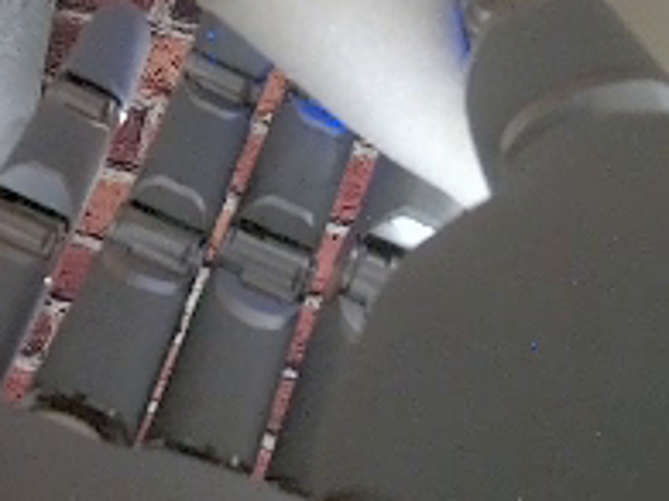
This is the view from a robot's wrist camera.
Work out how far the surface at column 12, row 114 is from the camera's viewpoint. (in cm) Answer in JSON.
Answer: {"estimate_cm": 86.4}
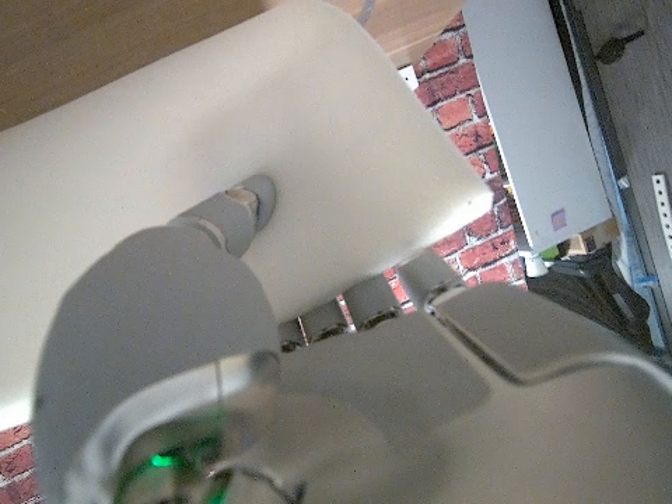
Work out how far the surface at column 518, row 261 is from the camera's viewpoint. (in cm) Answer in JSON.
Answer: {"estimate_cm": 92.4}
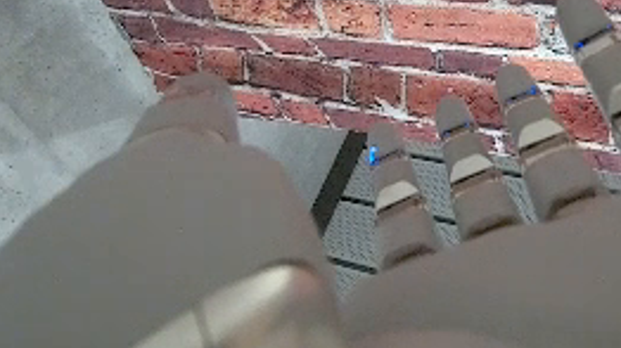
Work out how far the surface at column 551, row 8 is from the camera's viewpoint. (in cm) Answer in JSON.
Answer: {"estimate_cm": 52.5}
